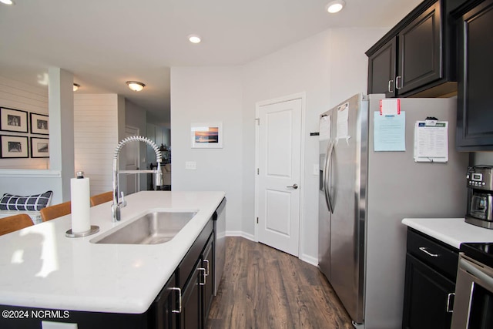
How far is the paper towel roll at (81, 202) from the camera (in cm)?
106.9
